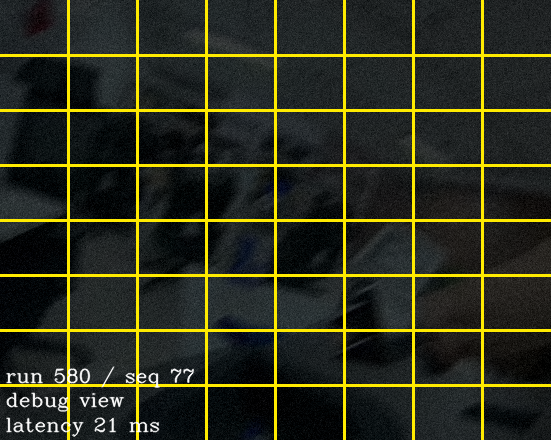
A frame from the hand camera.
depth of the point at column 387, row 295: 19.0 cm.
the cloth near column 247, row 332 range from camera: 23.1 cm.
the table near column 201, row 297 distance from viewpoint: 41.3 cm.
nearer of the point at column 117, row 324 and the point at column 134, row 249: The point at column 117, row 324.
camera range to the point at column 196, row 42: 321.9 cm.
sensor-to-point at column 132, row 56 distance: 251.5 cm.
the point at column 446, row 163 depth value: 353.4 cm.
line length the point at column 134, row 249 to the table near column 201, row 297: 208.1 cm.
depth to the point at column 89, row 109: 71.7 cm.
